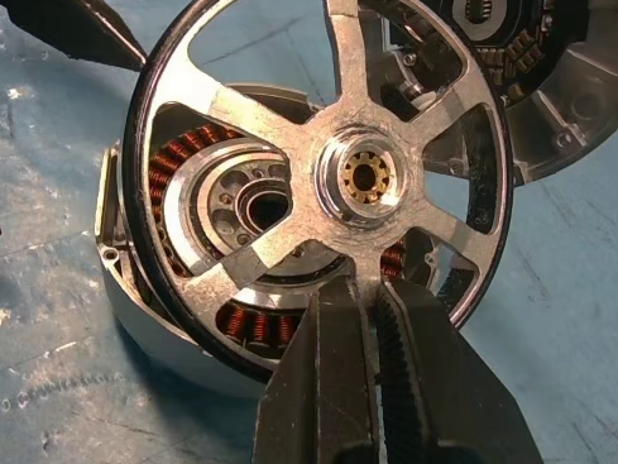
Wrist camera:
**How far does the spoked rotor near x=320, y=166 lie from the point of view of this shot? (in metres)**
0.094 metres

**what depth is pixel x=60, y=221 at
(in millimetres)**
160 millimetres

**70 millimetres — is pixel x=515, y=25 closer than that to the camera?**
no

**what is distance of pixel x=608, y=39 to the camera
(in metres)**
0.106 metres

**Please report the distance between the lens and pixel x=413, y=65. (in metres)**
0.110 metres

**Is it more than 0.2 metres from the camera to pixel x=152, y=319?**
no

